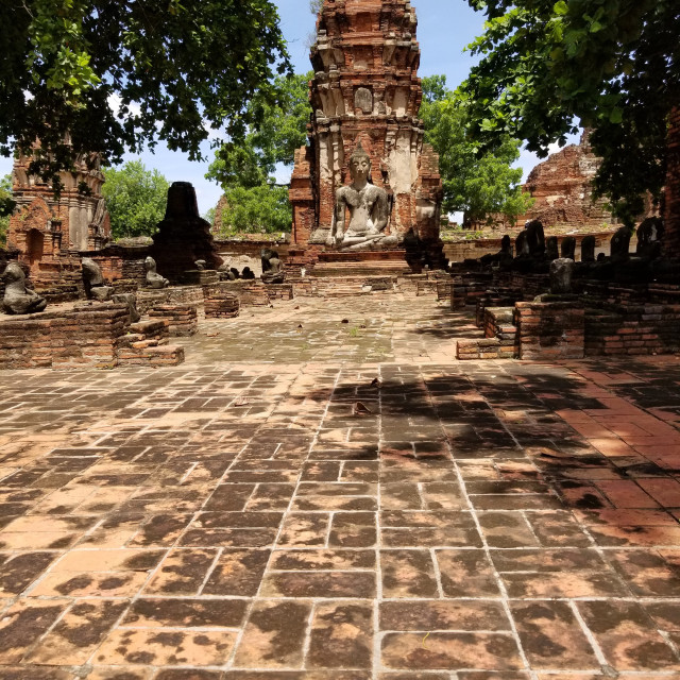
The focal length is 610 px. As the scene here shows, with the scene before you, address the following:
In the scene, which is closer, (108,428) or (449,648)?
(449,648)

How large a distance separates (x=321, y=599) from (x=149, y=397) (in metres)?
3.55

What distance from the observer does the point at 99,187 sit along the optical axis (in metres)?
33.7

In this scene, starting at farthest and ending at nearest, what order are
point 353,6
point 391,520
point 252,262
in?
1. point 252,262
2. point 353,6
3. point 391,520

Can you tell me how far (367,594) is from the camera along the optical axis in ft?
7.25

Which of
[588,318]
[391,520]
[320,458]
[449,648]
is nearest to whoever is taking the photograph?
[449,648]

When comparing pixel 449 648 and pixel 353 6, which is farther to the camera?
pixel 353 6

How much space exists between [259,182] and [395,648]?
34.2m

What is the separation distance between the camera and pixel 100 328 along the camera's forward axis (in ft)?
22.7

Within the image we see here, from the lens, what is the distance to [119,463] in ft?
12.0

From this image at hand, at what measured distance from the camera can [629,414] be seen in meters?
4.34

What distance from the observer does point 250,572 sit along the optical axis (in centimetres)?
239

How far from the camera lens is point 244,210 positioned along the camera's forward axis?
109 ft

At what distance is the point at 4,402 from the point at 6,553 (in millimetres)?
3128

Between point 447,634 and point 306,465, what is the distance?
167cm

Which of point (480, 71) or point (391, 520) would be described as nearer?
point (391, 520)

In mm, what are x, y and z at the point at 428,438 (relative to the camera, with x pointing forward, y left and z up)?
(3979, -581, -643)

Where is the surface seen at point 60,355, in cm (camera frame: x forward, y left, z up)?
(704, 324, -18)

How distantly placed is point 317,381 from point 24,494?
9.77 feet

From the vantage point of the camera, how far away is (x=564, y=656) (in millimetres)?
1847

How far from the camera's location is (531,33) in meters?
4.96

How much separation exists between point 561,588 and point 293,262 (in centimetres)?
1951

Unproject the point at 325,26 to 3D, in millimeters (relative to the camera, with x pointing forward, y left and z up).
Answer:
(21297, 503, 11004)
